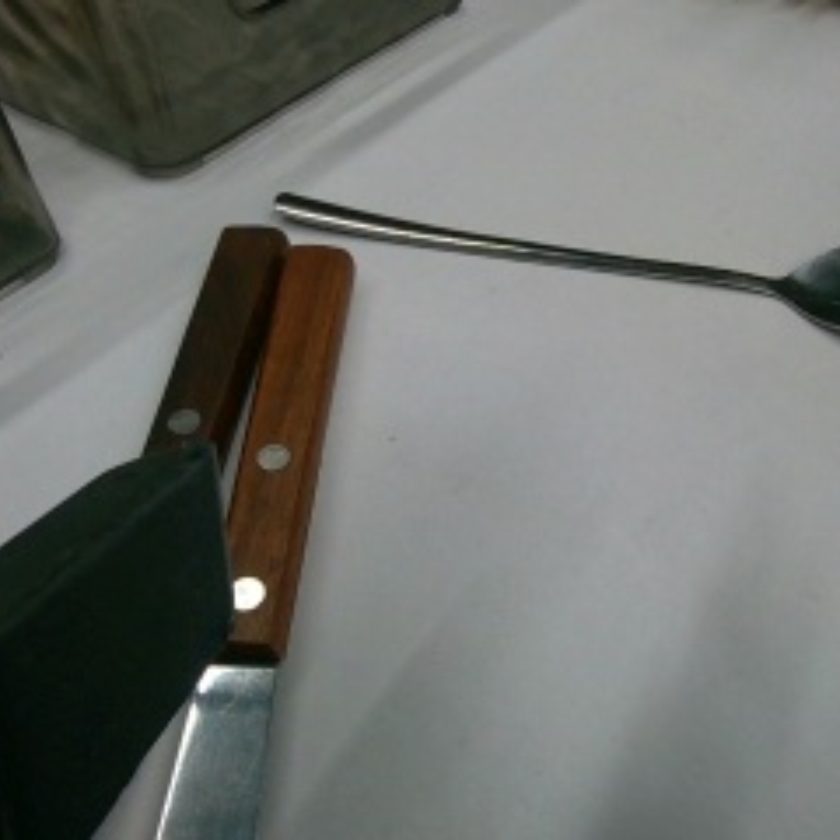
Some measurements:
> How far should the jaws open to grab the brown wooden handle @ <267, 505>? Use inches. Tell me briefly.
The estimated width of the brown wooden handle @ <267, 505> is 0.5 inches.
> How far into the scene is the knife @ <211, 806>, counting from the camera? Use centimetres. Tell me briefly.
Looking through the camera, the knife @ <211, 806> is about 11.1 centimetres away.
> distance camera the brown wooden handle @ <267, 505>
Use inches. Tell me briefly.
The distance from the camera to the brown wooden handle @ <267, 505> is 5.4 inches.
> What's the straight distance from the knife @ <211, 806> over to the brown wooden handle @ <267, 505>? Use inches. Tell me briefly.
The distance from the knife @ <211, 806> to the brown wooden handle @ <267, 505> is 1.9 inches.
